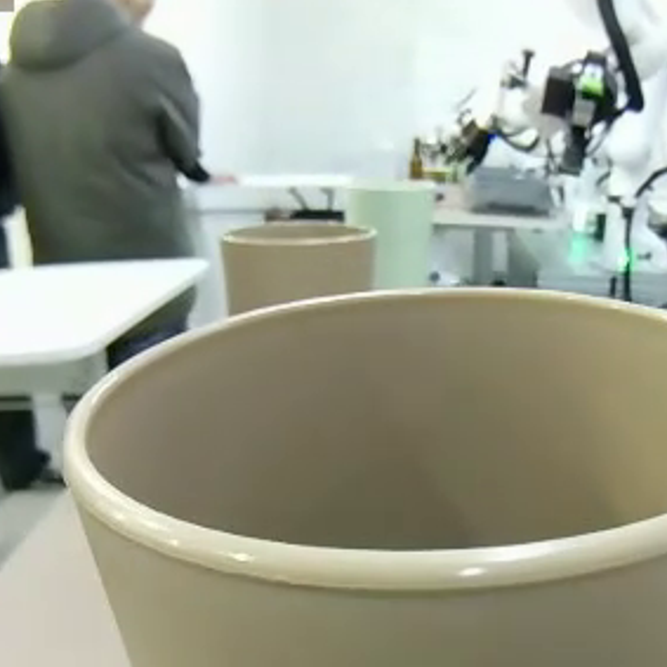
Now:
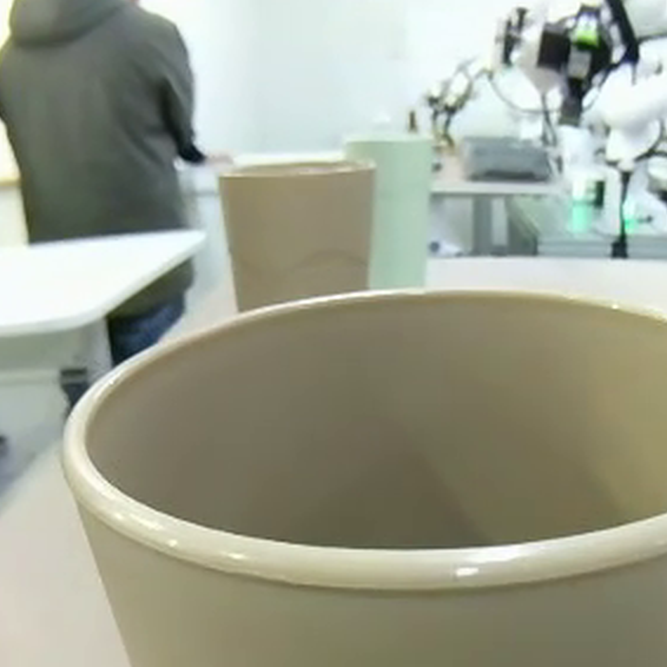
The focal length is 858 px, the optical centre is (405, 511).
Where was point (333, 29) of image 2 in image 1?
[341, 50]
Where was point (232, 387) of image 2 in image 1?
moved
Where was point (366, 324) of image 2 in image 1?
moved
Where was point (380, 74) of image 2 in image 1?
[386, 97]
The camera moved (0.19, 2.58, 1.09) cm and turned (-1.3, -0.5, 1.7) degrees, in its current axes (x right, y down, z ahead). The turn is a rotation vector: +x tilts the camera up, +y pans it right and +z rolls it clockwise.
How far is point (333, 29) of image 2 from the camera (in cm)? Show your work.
Same point in image 1: (341, 50)
Lens distortion: too large to triangulate
Depth ≈ 409.0 cm
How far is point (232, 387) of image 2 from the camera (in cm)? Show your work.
Same point in image 1: it moved, so can't triangulate
Depth ≈ 11.7 cm
